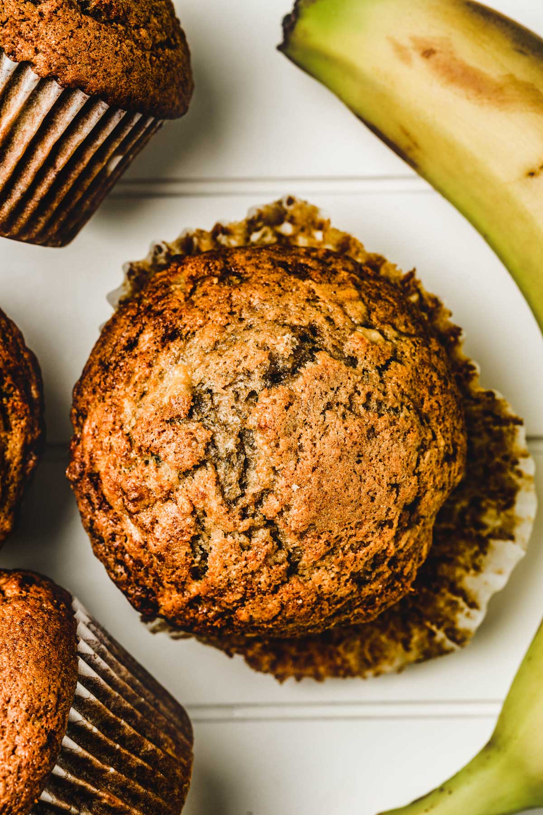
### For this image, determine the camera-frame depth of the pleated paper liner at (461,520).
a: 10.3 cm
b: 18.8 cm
b

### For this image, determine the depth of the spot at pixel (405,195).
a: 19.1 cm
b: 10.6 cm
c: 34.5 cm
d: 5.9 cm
a

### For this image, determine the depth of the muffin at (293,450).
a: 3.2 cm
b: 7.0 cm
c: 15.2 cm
c

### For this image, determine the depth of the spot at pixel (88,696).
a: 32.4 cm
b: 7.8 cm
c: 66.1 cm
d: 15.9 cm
d

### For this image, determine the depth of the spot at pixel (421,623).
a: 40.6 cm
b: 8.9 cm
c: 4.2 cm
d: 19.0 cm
d

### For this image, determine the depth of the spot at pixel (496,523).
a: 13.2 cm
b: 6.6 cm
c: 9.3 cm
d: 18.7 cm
d

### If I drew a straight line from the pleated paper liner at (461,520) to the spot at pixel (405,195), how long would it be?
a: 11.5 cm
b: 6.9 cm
b

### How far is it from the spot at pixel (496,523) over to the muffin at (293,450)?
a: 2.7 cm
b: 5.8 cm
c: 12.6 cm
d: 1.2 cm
b

